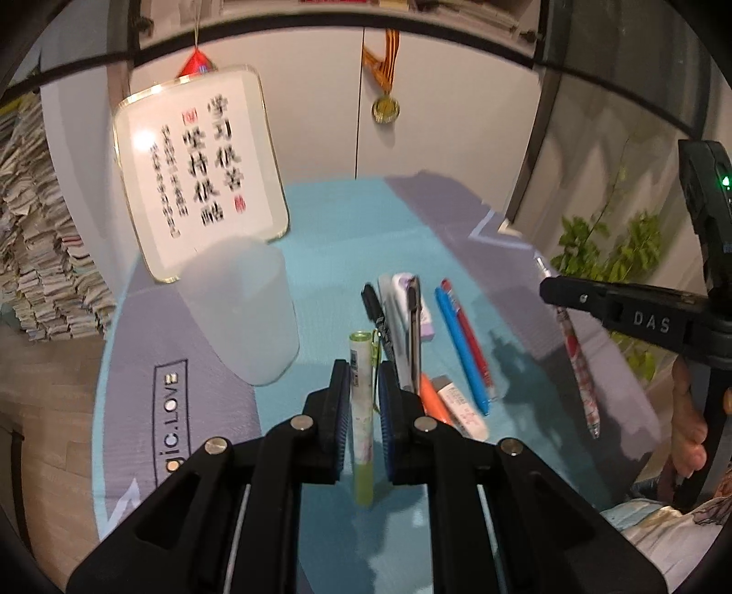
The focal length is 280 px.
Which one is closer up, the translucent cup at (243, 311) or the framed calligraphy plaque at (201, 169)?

translucent cup

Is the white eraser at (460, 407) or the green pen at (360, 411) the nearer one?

green pen

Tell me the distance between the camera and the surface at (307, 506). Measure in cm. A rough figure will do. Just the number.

15

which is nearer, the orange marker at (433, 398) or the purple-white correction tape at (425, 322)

orange marker

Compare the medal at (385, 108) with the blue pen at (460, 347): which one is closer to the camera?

blue pen

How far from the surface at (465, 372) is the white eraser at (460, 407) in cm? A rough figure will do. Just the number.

4

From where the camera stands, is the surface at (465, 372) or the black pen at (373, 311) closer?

surface at (465, 372)

